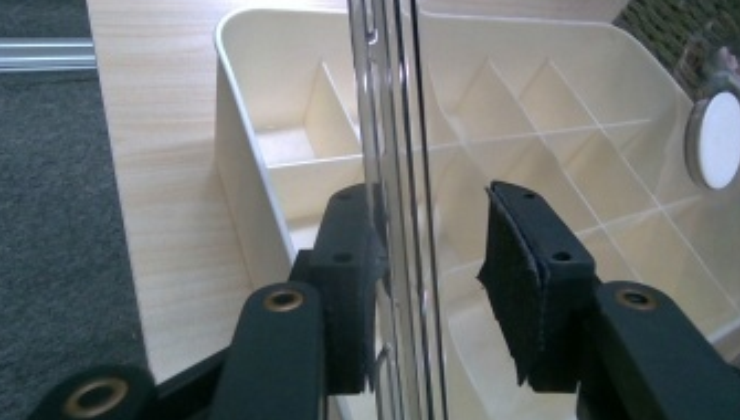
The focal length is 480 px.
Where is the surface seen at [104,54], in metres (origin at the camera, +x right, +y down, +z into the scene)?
(-0.146, -0.086, 0.266)

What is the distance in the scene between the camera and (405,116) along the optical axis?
0.08 m

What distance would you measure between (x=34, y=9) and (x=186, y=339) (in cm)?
121.4

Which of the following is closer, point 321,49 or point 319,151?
point 321,49

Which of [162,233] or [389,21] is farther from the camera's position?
[162,233]

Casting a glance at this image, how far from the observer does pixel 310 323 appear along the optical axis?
6.4cm

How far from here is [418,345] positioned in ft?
0.29

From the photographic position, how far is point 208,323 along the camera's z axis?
0.21 metres

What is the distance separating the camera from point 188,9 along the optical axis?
0.30 metres

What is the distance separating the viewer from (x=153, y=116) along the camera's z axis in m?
0.25

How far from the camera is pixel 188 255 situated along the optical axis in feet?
0.72

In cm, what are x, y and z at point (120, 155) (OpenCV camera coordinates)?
(-12.2, -2.7, 23.6)

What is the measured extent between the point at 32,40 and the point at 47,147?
281 mm

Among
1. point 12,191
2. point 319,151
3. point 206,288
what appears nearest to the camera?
point 206,288

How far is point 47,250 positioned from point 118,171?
731 millimetres

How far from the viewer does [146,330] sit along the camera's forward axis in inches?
7.81

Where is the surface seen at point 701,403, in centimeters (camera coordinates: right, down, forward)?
(3.5, 2.0, 4.9)

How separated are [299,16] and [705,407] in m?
0.21

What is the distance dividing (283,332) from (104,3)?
300 mm

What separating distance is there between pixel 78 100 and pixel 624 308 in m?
1.14

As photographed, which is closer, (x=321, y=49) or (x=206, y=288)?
(x=206, y=288)

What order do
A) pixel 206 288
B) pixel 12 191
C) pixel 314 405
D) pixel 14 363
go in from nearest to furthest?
pixel 314 405, pixel 206 288, pixel 14 363, pixel 12 191

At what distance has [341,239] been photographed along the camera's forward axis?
8.3cm
